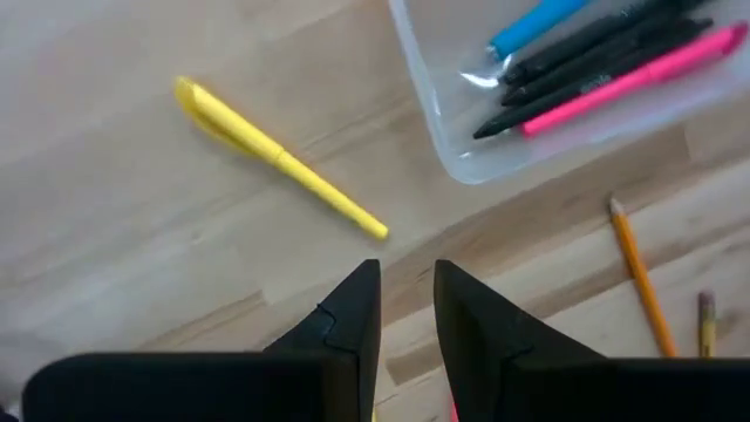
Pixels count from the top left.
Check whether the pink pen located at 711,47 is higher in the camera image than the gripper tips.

Yes.

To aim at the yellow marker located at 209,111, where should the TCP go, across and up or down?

Left by 9.6 centimetres / up by 3.9 centimetres.

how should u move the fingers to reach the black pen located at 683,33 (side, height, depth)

Right by 15.9 centimetres / up by 7.9 centimetres / forward by 13.4 centimetres.

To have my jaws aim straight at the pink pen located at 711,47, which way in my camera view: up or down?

Up.

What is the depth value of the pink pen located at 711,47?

20.9 centimetres.

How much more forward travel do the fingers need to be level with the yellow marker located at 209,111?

10.1 centimetres.

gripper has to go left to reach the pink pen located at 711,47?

No.

